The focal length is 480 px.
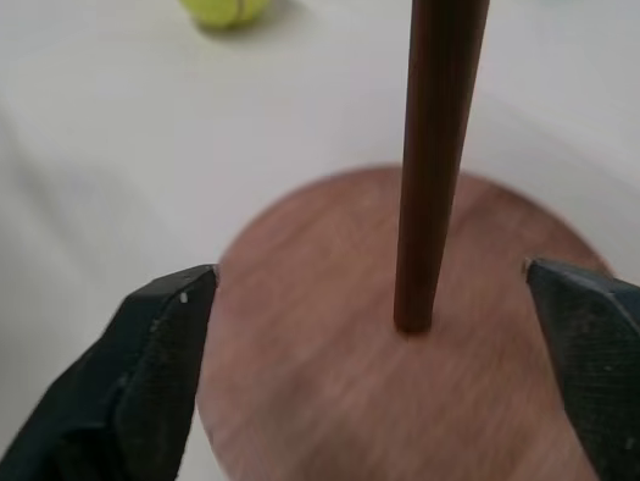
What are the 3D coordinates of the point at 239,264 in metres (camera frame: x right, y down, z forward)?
(-0.030, 0.009, 0.178)

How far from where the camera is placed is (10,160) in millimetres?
242

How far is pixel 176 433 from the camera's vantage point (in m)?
0.08

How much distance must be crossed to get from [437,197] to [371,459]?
0.08m

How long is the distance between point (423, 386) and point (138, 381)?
0.10 meters

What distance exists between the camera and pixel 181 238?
20.4 cm

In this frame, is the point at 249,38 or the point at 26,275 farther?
the point at 249,38

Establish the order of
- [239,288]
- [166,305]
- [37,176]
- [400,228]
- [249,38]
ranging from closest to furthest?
[166,305]
[400,228]
[239,288]
[37,176]
[249,38]

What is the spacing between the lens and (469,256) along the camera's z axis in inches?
6.81

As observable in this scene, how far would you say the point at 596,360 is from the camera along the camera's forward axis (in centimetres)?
7.7

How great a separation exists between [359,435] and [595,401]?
7.6 cm

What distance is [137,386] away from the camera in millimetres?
64

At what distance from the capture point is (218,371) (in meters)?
0.15

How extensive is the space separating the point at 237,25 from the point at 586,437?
12.23 inches

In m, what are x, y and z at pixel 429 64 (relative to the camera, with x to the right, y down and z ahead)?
(0.020, -0.032, 0.085)

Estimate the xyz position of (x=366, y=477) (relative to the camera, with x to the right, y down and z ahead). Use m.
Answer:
(0.013, 0.065, 0.131)

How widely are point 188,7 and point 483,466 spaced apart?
281mm

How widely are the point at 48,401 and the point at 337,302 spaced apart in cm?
11.2

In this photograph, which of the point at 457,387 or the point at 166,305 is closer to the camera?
the point at 166,305

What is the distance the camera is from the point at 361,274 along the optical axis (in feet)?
0.56

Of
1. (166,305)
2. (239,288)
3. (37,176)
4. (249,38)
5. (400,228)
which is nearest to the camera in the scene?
(166,305)

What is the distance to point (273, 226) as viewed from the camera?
7.43 inches
